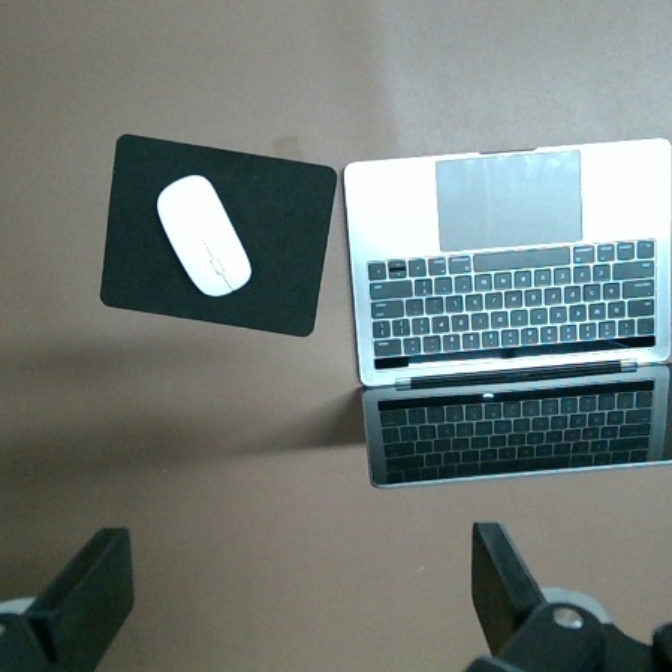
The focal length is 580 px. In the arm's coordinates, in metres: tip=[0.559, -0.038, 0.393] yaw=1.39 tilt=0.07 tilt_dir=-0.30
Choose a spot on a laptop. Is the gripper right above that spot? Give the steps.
Laptop: pixel (511, 268)
Where the gripper would land: (334, 318)
Offset right in the picture ~ 0.168 m
Offset up in the picture ~ 0.045 m
Picture right, in the arm's axes = (cos(yaw), sin(yaw)) = (cos(1.39), sin(1.39)) = (0.180, 0.984)
Picture up, in the arm's axes = (-sin(yaw), cos(yaw)) = (-0.984, 0.180)
Move = offset right * picture right + offset up * picture up = 0.168 * (0.180, 0.984) + 0.045 * (-0.984, 0.180) = (-0.014, 0.173) m
New position = tip + move = (0.559, -0.038) + (-0.014, 0.173) = (0.545, 0.135) m
Length of the move = sqrt((-0.014)**2 + 0.173**2) = 0.174 m
Lined up (within 0.02 m)? 0.174 >= 0.02, so no
